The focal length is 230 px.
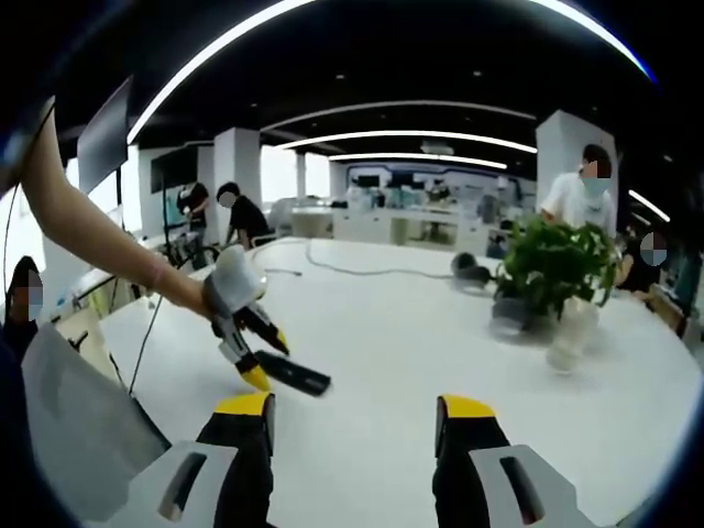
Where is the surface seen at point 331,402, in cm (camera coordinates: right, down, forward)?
(-3.0, 16.6, 30.2)

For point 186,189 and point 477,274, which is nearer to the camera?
point 477,274

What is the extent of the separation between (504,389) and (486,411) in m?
0.312

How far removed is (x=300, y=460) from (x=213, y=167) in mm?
4945

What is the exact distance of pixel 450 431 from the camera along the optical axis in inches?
2.67

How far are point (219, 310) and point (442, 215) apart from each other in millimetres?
2898

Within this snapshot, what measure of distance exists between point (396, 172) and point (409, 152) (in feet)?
2.022

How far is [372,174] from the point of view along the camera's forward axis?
5.223 m

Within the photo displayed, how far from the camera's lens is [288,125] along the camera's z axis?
143.46 inches

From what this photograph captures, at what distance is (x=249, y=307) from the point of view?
333mm

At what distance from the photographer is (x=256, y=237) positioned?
2.156 metres

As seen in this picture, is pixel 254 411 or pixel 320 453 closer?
pixel 254 411

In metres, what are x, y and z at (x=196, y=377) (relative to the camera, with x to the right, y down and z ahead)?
(-0.271, 0.160, 0.314)

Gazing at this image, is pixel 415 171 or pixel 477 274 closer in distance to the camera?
pixel 477 274

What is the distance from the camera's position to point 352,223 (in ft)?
9.448

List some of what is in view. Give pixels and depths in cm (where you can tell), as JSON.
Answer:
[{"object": "remote", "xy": [292, 376], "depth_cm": 33.2}, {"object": "plant", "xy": [553, 262]}]

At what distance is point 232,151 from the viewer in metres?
3.127

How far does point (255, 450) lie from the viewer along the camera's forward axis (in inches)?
2.43
